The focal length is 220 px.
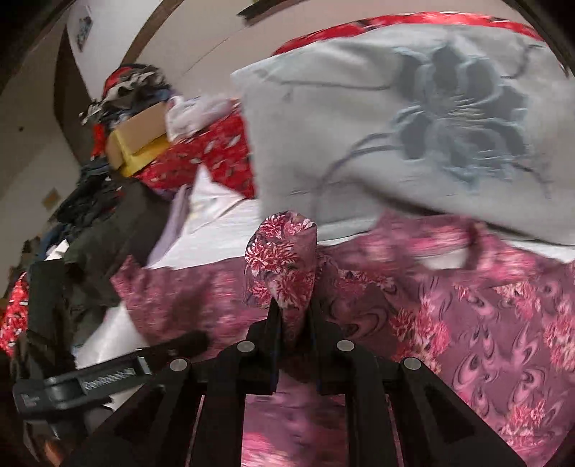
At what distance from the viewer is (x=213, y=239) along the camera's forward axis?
401 millimetres

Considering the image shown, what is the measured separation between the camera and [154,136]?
2.058 ft

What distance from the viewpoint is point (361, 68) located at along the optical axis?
16.7 cm

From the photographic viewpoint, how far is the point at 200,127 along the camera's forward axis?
473 millimetres

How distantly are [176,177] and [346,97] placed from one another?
58.9 centimetres

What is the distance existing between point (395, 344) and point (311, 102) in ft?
0.80

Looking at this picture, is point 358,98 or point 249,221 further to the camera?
point 249,221

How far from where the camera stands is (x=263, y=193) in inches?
11.92

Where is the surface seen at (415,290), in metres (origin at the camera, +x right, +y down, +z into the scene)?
(0.107, 0.038, 0.165)

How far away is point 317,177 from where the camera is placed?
0.23 metres

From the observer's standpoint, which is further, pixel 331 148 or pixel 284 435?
pixel 331 148

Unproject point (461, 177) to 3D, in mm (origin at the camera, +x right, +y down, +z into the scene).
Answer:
(166, -66, 160)

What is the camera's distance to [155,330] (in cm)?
25.8

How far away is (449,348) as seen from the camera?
12.2cm

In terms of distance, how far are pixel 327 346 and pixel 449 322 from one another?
12.5 centimetres

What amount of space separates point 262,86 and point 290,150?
100mm

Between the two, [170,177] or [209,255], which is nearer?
[209,255]

